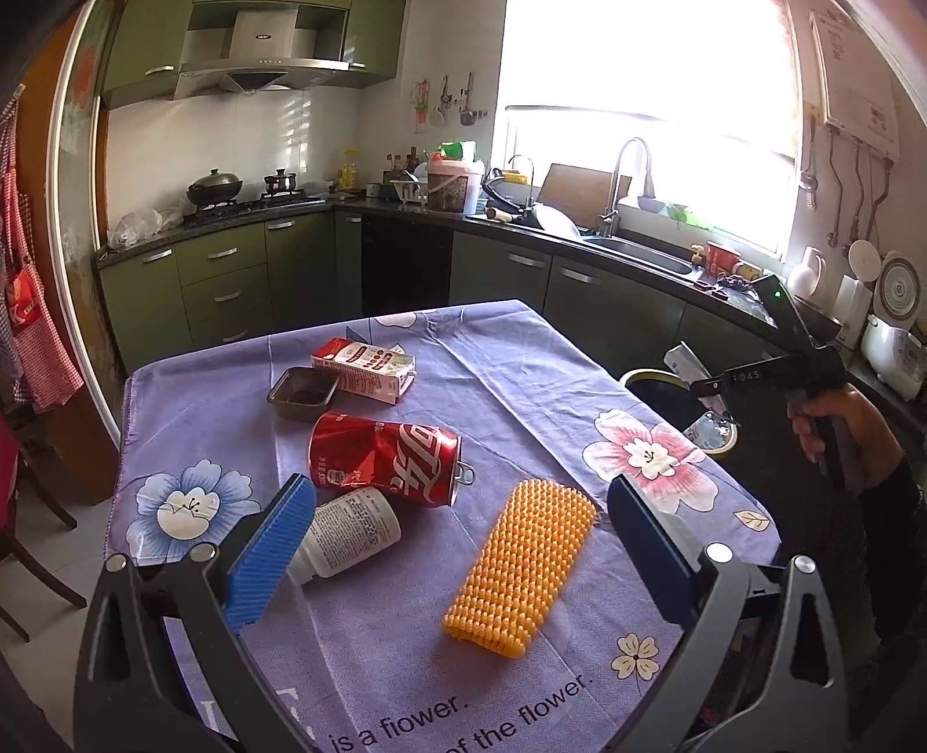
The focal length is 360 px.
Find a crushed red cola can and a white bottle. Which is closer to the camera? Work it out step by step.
Crushed red cola can: pixel (413, 461), depth ≈ 23.2 cm
White bottle: pixel (355, 526), depth ≈ 20.6 cm
Comparison: 20.6 < 23.2
Answer: white bottle
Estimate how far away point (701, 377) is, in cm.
33.6
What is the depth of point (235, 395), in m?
0.362
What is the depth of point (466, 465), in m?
0.313
